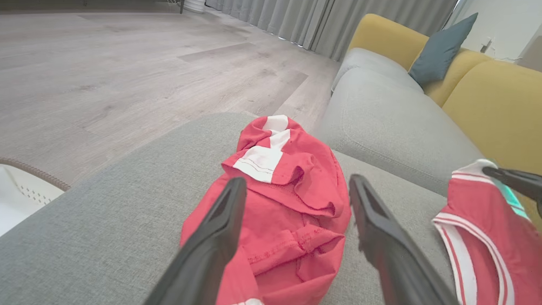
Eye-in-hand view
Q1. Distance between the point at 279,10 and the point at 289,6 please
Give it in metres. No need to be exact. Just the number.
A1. 0.15

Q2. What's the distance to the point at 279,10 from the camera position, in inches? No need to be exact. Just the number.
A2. 137

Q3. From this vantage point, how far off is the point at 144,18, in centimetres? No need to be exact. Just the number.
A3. 223

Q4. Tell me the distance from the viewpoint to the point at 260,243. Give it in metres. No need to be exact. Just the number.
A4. 0.24

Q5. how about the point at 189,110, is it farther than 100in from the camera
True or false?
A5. False

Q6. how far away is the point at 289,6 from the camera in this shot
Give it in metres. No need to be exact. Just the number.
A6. 3.41

